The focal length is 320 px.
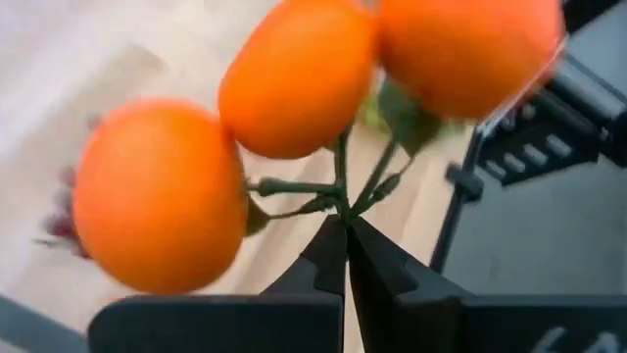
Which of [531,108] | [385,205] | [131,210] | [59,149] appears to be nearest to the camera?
[131,210]

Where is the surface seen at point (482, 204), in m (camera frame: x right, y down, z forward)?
(0.729, 0.108, 1.384)

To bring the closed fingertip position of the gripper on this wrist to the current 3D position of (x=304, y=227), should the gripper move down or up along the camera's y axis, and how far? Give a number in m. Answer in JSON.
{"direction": "down", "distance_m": 0.032}

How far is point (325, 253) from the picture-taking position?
0.08 meters

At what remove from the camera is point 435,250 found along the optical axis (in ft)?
1.23

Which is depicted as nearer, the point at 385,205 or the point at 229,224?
the point at 229,224

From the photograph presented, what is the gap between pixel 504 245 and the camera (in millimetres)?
1431

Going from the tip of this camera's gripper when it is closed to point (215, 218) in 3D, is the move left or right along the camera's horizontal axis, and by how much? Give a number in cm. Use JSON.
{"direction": "left", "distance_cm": 3.5}

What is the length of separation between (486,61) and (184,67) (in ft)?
1.13

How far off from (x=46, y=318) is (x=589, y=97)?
2.527 feet

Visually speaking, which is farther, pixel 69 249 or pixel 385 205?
pixel 385 205

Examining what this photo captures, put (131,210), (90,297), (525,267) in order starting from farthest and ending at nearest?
1. (525,267)
2. (90,297)
3. (131,210)

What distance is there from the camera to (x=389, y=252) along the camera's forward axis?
0.08 metres

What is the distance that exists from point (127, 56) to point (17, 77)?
0.10 m

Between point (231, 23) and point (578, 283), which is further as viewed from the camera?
point (578, 283)

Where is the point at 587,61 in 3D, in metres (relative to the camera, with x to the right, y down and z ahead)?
(1.836, -0.801, 2.126)

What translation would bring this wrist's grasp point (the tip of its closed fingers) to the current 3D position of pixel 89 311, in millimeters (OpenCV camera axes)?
(-198, 90, 151)

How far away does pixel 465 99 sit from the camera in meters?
0.08

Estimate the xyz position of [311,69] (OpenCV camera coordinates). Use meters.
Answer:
(-0.001, -0.026, 0.075)

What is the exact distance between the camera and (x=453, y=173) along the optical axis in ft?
1.35

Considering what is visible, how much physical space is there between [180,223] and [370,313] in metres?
0.05

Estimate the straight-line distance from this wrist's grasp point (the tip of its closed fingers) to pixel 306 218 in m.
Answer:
0.23

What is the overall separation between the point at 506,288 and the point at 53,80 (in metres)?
1.62

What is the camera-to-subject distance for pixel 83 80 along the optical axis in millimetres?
313

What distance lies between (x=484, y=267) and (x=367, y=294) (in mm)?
1509

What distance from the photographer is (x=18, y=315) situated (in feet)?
0.81

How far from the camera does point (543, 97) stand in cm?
49.4
